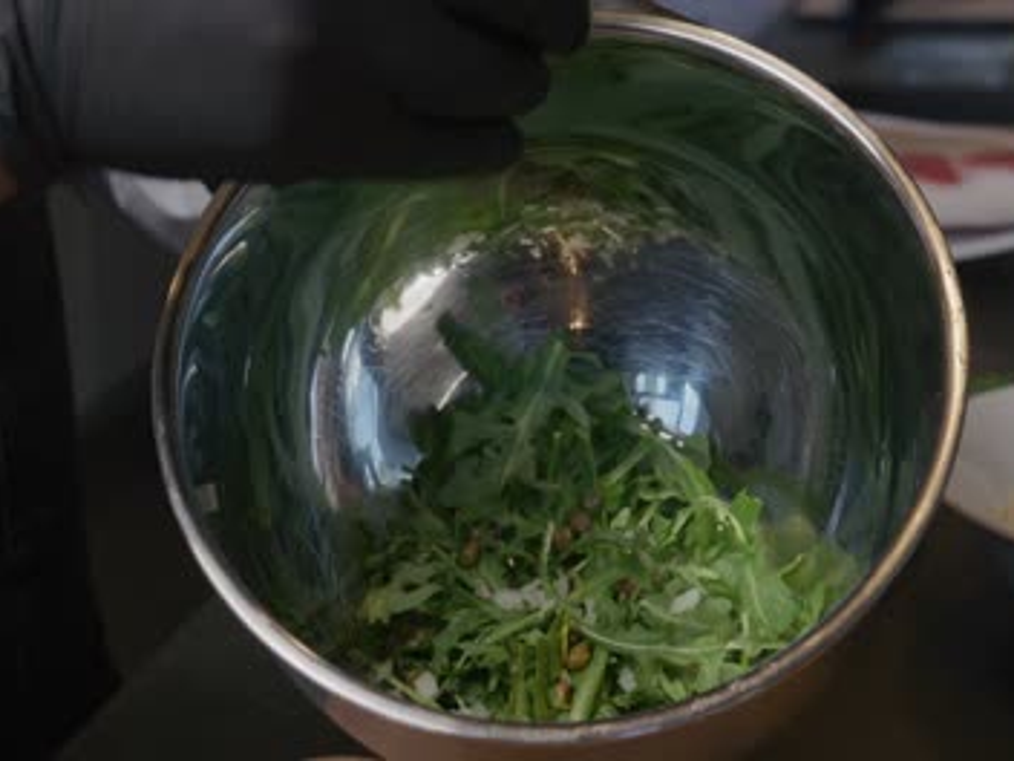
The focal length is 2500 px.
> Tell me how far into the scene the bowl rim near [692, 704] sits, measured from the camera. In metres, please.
The camera is 0.770 metres from the bowl rim near [692, 704].
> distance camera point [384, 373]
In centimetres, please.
Roughly 94.3 centimetres.
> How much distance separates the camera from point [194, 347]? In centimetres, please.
Maybe 85.6 centimetres.
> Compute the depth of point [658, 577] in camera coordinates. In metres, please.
About 0.904 metres.
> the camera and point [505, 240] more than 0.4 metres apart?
Yes
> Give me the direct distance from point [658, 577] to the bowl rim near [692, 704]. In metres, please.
Around 0.137 metres, point to point.
